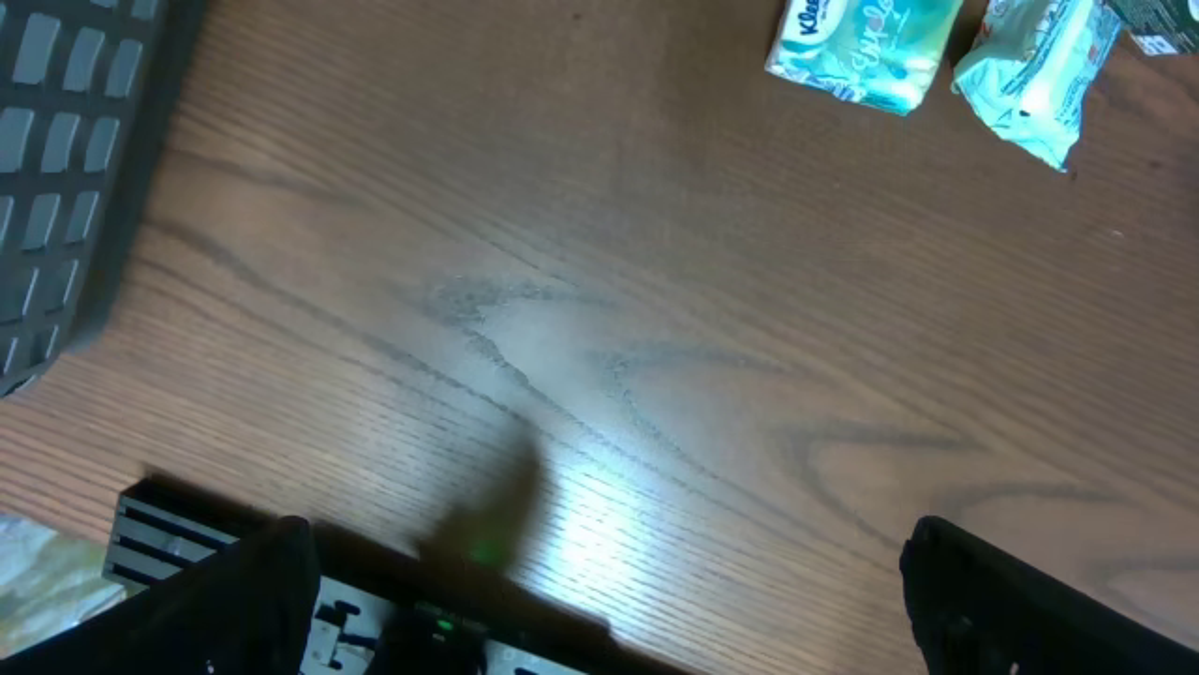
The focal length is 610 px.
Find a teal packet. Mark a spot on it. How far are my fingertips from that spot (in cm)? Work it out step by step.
Where the fingertips would meet: at (595, 554), depth ≈ 9.5 cm
Teal packet: at (1031, 66), depth ≈ 25.6 cm
Forward = object depth - fingertip depth = 25.6 - 9.5 = 16.1 cm
Right of the fingertips ≈ 18.4 cm
Down from the fingertips ≈ -15.0 cm
Total distance = √(forward² + right² + down²) = √(16.1² + 18.4² + (-15.0)²) = 28.7 cm
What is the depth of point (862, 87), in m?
0.276
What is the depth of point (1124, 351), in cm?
32.7
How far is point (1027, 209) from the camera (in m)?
0.314
